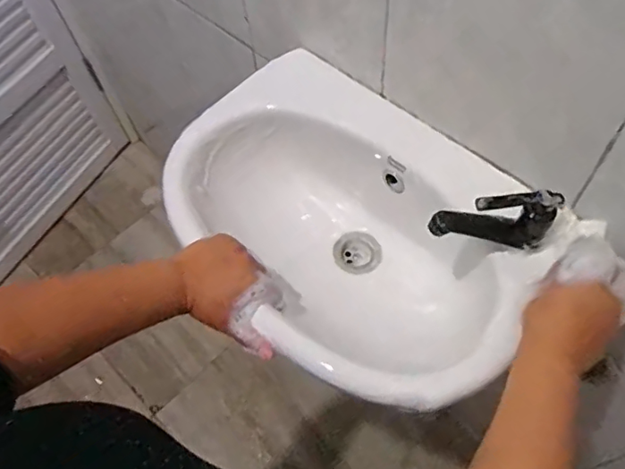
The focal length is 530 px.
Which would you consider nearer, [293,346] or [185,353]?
[293,346]

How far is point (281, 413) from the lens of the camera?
4.091 feet

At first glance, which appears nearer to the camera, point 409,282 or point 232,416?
point 409,282

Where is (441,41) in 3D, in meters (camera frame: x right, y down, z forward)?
(0.126, -0.188, 0.515)

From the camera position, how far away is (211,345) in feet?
4.24

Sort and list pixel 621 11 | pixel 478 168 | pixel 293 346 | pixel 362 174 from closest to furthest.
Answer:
pixel 621 11, pixel 293 346, pixel 478 168, pixel 362 174

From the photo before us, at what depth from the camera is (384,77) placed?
0.60 m

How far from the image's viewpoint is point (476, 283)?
600 mm

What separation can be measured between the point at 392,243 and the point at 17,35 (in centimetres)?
114.3

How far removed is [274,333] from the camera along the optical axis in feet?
1.63

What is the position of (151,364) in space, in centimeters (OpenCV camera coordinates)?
(-38.0, 30.7, 125.8)

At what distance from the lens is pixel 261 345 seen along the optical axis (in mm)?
492

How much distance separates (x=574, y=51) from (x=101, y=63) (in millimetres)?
1329

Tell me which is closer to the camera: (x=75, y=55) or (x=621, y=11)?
(x=621, y=11)

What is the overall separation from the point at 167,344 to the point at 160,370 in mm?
66

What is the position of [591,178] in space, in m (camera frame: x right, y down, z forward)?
(0.253, -0.051, 0.474)

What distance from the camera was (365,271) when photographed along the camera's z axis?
67.4 centimetres

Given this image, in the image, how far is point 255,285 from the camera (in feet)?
1.65

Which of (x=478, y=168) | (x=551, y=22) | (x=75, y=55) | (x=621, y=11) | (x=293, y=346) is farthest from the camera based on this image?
(x=75, y=55)

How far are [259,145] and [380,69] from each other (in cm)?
17.7

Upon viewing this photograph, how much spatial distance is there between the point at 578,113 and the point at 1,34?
51.56 inches

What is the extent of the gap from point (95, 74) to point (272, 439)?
1.07m

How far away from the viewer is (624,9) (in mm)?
362
